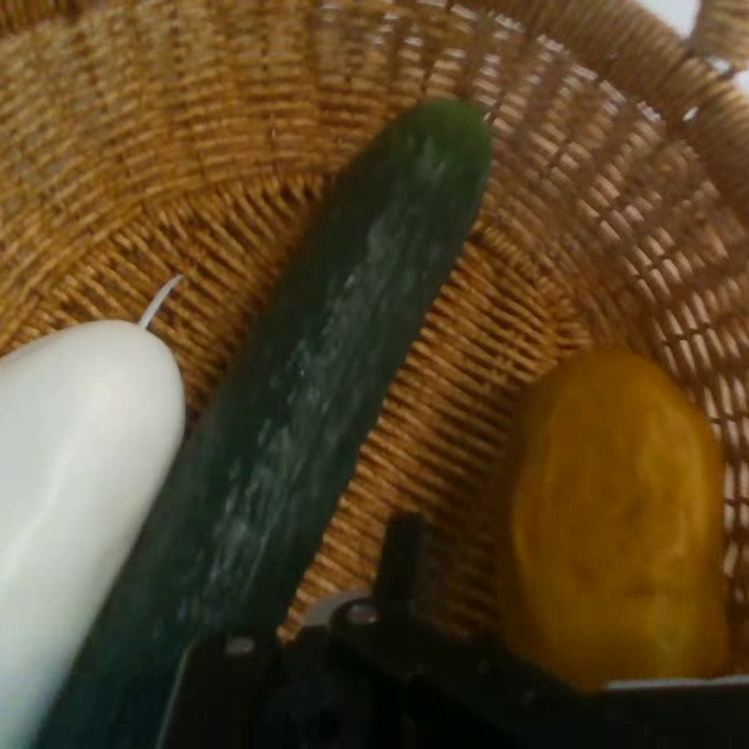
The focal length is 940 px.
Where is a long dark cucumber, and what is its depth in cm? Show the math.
Position in the image: (227, 546)
Endpoints: (211, 404), (352, 475)
Apparent span = √((352 − 211)² + (475 − 404)²) = 158 px
Physical span ≈ 3.8 cm
Distance from the camera = focal length × physical span ÷ apparent span = 940 × 3.8 ÷ 158 = 22.6 cm
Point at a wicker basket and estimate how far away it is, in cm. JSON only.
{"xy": [147, 141], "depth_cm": 27.4}
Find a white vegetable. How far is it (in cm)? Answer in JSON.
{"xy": [70, 428], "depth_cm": 20.7}
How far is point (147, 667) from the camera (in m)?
0.195
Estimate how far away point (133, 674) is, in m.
0.195
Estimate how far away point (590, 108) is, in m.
0.271
